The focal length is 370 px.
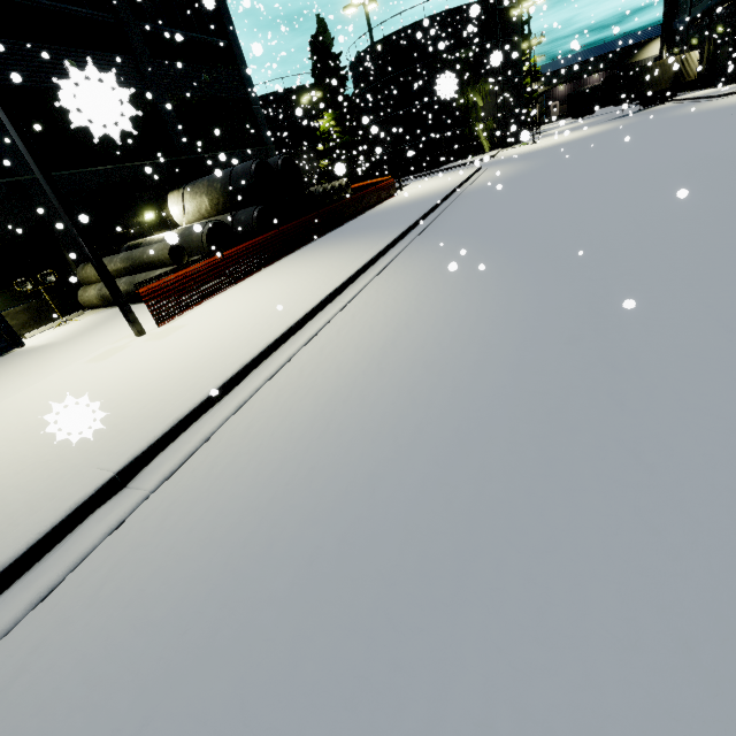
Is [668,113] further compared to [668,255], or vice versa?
[668,113]

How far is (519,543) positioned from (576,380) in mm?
1964

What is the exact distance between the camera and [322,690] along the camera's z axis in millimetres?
1983

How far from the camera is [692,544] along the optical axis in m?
2.14

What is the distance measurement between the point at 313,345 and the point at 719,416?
197 inches

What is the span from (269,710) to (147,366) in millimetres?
6109

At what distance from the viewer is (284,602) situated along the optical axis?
2461mm

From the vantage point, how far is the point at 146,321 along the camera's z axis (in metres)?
10.7

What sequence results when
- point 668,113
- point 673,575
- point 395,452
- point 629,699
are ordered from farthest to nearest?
point 668,113 > point 395,452 > point 673,575 > point 629,699

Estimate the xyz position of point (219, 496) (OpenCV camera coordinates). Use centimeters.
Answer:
(-144, 124, 355)

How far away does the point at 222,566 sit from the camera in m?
2.83

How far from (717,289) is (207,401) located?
21.6 feet

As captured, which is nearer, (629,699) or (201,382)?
(629,699)

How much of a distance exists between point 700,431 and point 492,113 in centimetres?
4466

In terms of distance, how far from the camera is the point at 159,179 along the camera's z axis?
18906 mm

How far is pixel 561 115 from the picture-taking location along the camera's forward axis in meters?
74.4

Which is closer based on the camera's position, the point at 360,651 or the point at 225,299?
the point at 360,651

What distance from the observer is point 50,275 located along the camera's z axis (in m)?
13.4

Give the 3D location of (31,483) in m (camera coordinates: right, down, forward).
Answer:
(-3.79, 1.30, 4.14)

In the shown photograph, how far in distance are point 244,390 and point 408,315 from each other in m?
2.92

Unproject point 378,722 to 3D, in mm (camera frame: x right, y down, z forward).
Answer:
(54, 1754, 1819)

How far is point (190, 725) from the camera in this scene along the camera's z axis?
2.01 m

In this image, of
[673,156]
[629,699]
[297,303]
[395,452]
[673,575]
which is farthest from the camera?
[673,156]
